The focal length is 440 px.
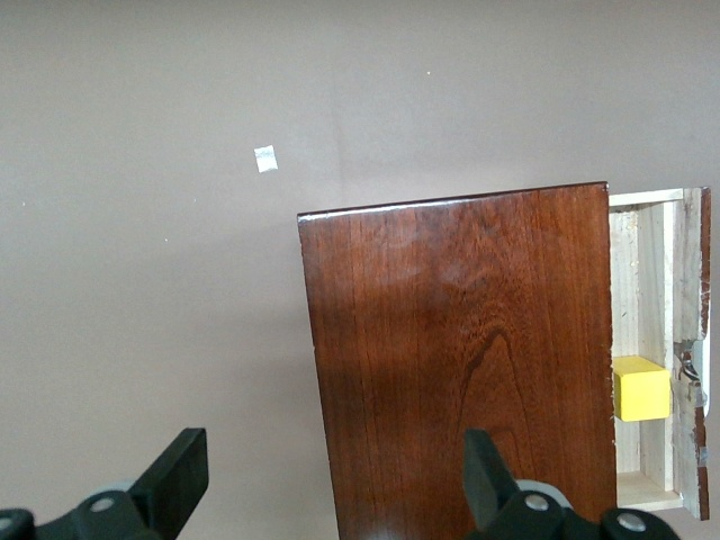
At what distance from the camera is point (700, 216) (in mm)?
384

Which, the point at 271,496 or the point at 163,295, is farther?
the point at 271,496

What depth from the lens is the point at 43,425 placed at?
0.59m

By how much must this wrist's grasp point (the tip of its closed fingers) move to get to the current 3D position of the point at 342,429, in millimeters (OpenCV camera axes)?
(-8, 73, 216)

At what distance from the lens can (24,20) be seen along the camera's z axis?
52.4cm

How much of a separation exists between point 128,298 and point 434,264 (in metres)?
0.42

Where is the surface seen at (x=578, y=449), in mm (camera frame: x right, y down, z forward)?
(192, 156, 387)

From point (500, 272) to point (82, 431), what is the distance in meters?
0.59

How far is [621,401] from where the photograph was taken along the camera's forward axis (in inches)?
16.73

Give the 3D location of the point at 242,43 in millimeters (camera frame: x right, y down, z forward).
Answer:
(-148, -284, 530)

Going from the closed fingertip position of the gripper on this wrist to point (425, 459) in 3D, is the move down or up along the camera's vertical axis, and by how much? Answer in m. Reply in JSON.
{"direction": "down", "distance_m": 0.102}

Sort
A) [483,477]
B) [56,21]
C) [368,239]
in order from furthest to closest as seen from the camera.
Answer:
[56,21] > [368,239] > [483,477]

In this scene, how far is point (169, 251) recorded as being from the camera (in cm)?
56.4

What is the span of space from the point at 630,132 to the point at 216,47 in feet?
1.74

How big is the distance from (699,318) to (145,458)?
0.68 m

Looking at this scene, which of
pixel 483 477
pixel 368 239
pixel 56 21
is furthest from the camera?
pixel 56 21

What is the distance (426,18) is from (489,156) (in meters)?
0.18

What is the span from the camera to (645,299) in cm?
44.9

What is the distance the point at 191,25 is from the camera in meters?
0.53

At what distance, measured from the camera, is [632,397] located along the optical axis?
424 mm

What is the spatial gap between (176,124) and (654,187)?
61.8cm

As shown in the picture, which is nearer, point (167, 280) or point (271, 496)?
point (167, 280)

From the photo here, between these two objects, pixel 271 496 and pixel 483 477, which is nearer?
pixel 483 477

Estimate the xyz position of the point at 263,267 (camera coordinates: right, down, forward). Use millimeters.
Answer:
(-130, -10, 568)

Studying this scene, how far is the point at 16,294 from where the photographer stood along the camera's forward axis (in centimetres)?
56.8

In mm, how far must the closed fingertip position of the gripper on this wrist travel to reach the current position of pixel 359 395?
217

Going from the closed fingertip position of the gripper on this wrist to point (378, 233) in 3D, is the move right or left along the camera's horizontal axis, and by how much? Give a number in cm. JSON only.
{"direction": "right", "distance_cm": 2.3}
